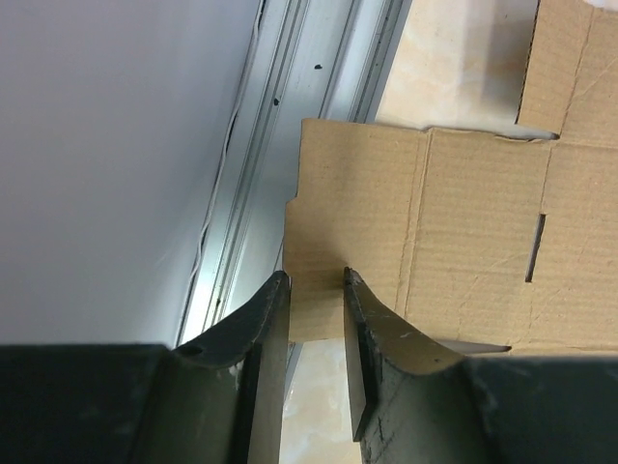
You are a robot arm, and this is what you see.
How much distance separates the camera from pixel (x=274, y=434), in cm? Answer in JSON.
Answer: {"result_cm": 9.9}
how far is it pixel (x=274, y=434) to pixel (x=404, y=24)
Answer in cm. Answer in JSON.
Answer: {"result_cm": 14.2}
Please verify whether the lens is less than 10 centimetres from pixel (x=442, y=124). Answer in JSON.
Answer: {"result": false}
